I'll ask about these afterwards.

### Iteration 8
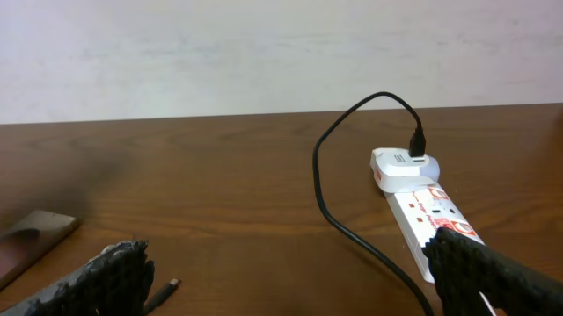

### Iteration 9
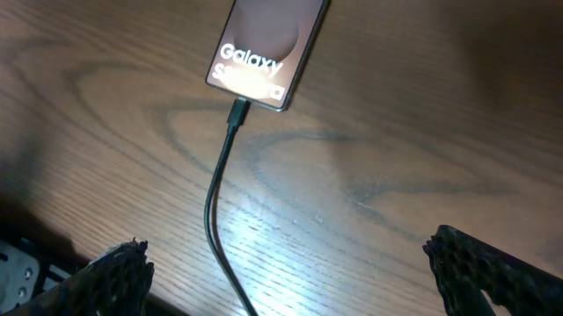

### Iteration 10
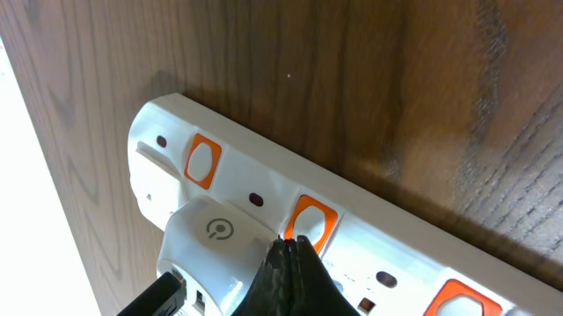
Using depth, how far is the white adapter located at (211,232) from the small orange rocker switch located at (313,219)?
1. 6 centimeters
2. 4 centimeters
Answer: 2. 4 centimeters
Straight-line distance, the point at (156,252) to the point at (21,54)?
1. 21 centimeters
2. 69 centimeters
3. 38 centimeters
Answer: 1. 21 centimeters
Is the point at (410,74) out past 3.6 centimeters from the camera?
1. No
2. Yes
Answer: 2. Yes
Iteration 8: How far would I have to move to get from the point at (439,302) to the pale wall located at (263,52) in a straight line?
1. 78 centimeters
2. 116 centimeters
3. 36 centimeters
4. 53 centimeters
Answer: 4. 53 centimeters
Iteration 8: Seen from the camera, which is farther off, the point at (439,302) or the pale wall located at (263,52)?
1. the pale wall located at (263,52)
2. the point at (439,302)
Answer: 1. the pale wall located at (263,52)
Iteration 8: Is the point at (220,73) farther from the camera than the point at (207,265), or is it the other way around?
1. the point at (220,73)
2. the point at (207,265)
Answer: 1. the point at (220,73)
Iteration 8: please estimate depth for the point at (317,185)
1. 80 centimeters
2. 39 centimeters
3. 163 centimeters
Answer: 2. 39 centimeters
